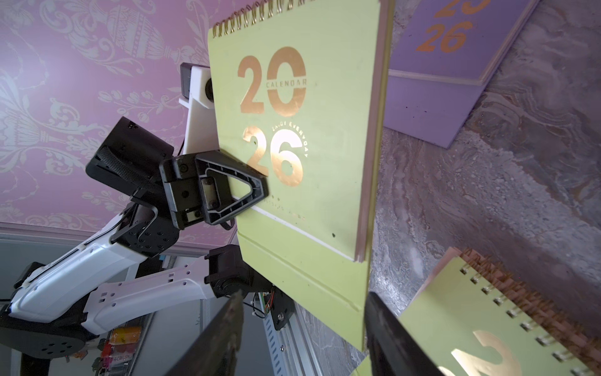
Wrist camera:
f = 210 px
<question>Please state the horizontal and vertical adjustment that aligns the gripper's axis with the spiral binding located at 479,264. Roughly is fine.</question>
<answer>Right: 16 cm, then down: 5 cm</answer>
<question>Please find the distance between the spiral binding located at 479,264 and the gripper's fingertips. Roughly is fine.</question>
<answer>Roughly 18 cm</answer>
